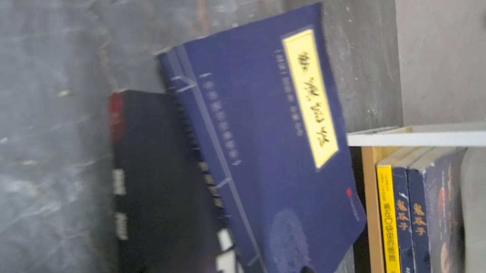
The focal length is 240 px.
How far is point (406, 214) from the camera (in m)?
0.24
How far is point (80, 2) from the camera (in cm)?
10.3
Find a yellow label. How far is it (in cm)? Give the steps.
Position in the image: (299, 44)
Edges: (297, 33), (326, 162)
Size in the image = √((326 − 297)² + (162 − 33)²) = 132 px
Physical size ≈ 9.1 cm
Depth = focal length × physical size ÷ size in the image = 240 × 9.1 ÷ 132 = 16.5 cm
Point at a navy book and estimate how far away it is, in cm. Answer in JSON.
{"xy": [252, 83], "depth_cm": 13.6}
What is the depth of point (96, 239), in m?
0.10
